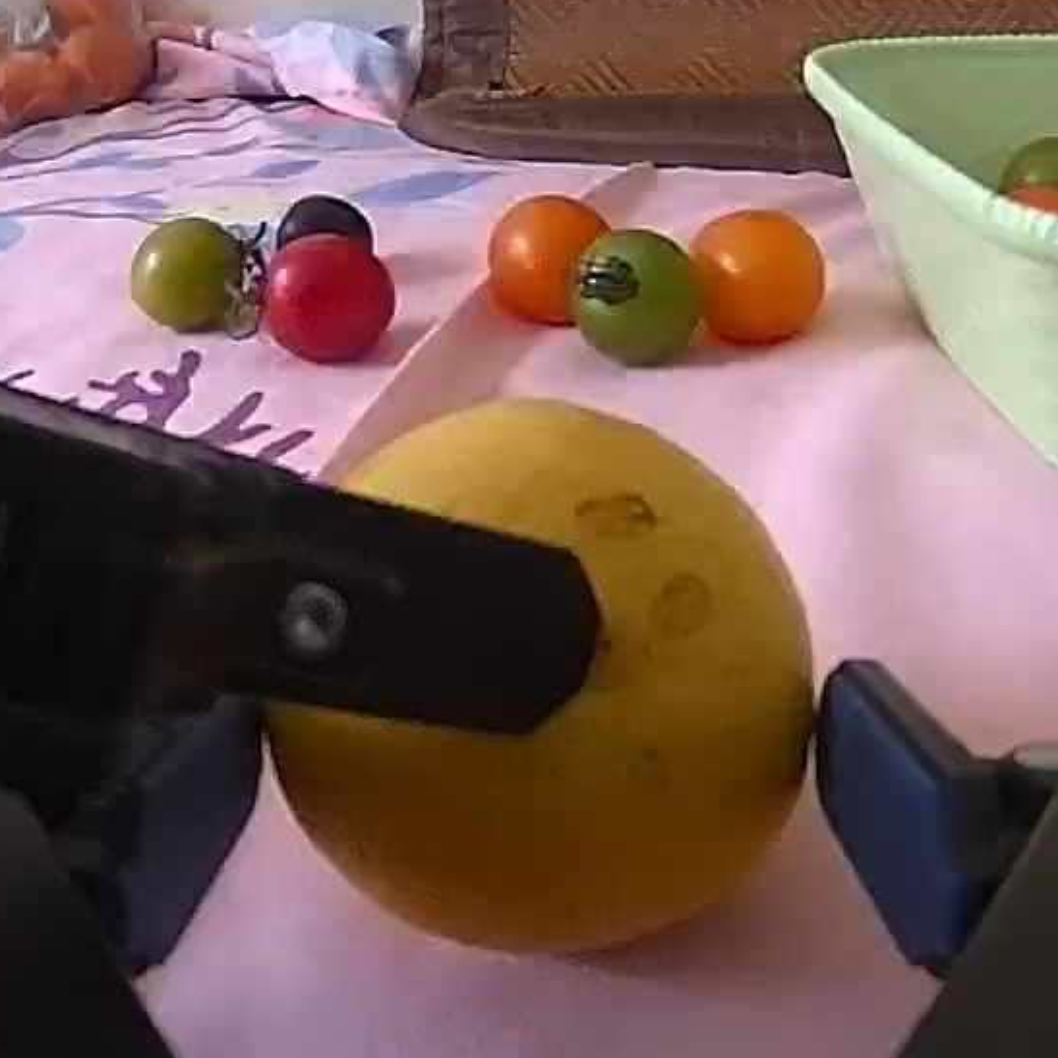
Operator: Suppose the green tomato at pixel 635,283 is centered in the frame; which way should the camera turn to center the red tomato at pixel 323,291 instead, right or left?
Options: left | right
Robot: left
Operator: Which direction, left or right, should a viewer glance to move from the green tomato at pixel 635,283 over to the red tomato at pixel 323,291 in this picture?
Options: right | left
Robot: left
